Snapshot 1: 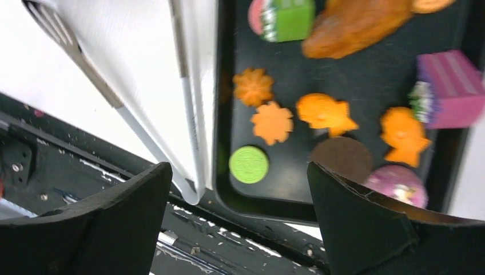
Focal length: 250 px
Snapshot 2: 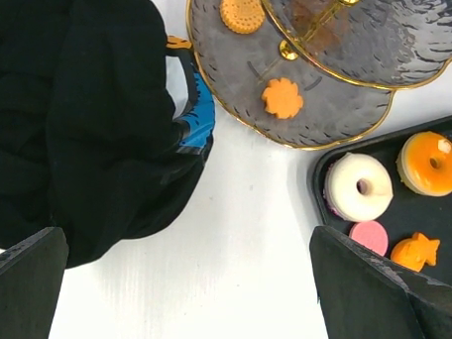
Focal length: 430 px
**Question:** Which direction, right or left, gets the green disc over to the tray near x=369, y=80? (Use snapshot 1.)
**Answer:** Right.

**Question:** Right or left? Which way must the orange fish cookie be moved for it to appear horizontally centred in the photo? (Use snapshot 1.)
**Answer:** Left.

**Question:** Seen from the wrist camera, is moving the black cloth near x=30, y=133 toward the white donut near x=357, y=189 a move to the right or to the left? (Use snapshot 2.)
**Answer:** Right.

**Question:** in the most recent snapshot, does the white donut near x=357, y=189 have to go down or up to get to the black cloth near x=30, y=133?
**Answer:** Up.

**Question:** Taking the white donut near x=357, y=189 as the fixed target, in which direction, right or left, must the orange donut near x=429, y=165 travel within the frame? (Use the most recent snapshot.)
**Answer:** Left.

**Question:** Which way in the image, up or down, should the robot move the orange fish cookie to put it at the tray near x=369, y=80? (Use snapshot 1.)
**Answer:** Up.

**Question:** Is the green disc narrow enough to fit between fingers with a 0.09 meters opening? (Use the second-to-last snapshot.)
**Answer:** Yep.

